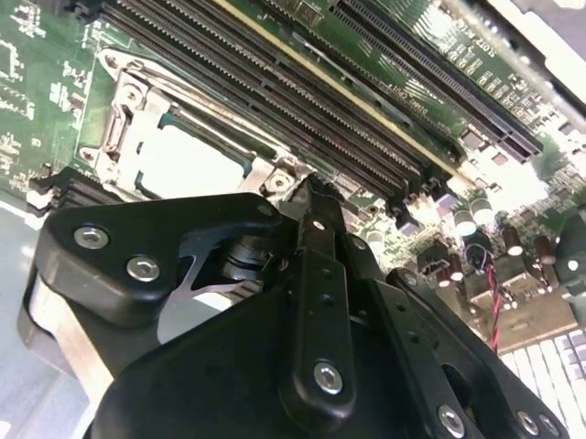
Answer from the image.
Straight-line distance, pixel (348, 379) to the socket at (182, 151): 4.8 inches.
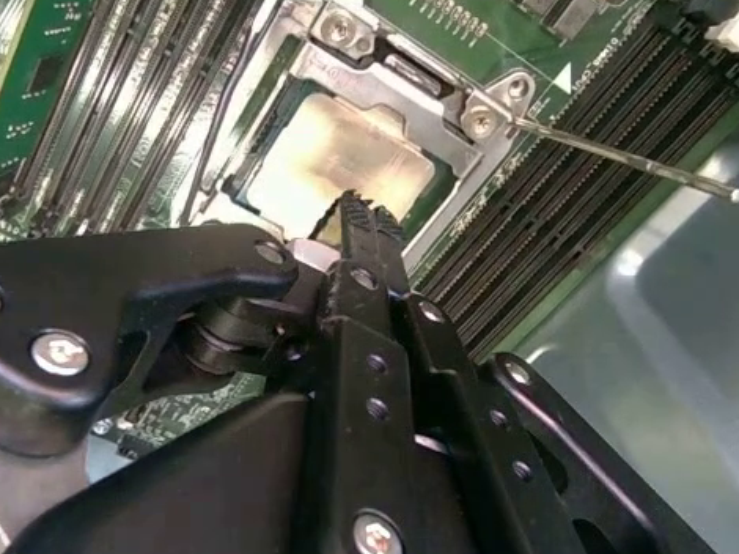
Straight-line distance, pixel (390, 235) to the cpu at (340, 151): 1.2 inches.
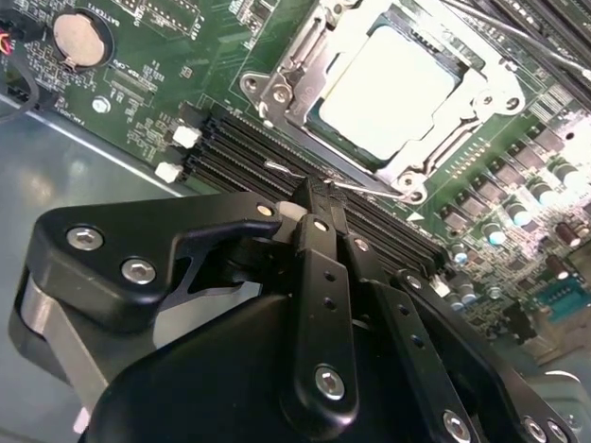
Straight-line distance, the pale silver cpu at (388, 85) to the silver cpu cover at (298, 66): 1.4 inches.
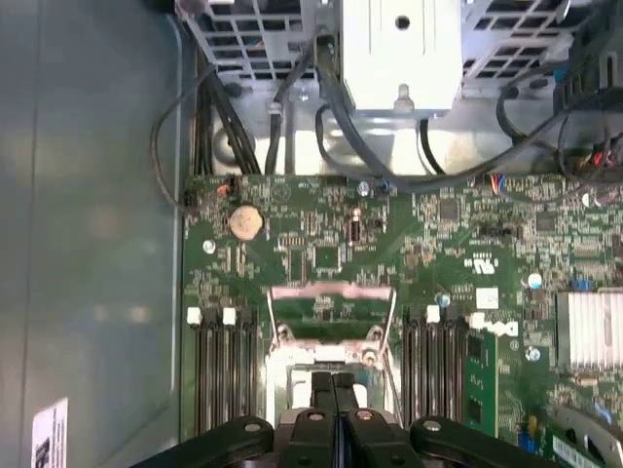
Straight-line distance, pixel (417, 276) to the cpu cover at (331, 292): 2.1 inches.
